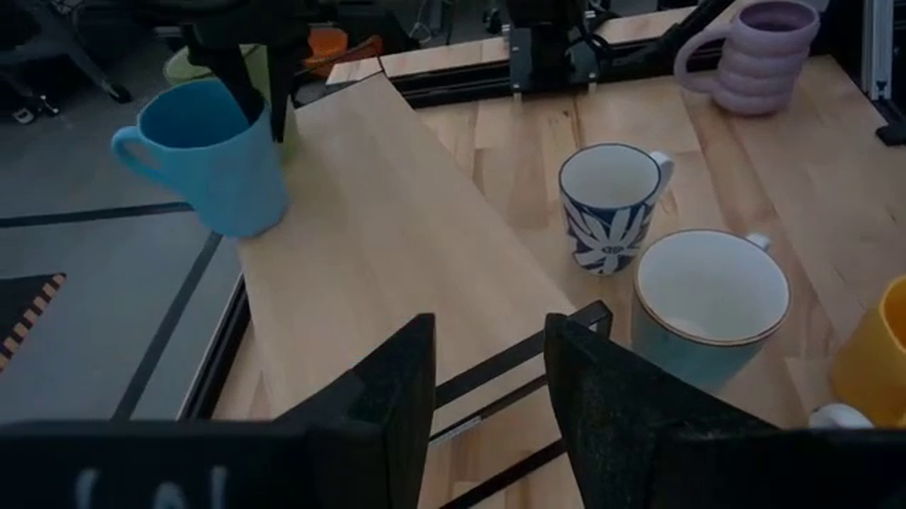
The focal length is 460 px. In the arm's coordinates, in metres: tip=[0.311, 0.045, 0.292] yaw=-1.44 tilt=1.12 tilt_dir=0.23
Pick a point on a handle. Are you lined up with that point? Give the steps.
Handle: pixel (133, 136)
Going straight down, the gripper lands: below the image
Offset right in the image ≈ -0.237 m
Offset up in the image ≈ 0.210 m
Image right, in the arm's axes = (cos(yaw), sin(yaw)) = (cos(-1.44), sin(-1.44)) = (0.130, -0.991)
Image up, in the arm's axes = (-sin(yaw), cos(yaw)) = (0.991, 0.130)
Move = offset right × image right + offset up × image up = -0.237 × (0.130, -0.991) + 0.210 × (0.991, 0.130) = (0.177, 0.262) m
Target = tip + move = (0.311, 0.045) + (0.177, 0.262) = (0.488, 0.307) m
Distance to move = √(0.177² + 0.262²) = 0.316 m
Lined up (within 0.02 m)? 0.316 ≥ 0.02, so no
